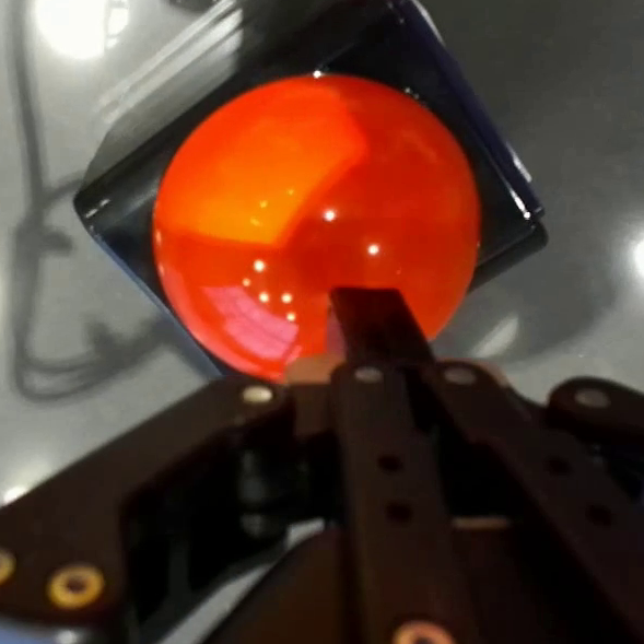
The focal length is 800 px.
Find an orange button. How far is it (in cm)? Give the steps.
Pixel: (316, 191)
Opposite edges: (157, 263), (471, 177)
Span in the image = √((471 − 157)² + (263 − 177)²) = 326 px
Physical span ≈ 8.5 cm
Distance = focal length × physical span / span in the image = 800 × 8.5 / 326 = 20.9 cm
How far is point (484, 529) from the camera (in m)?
0.096
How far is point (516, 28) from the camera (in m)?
0.281
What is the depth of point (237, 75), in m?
0.214
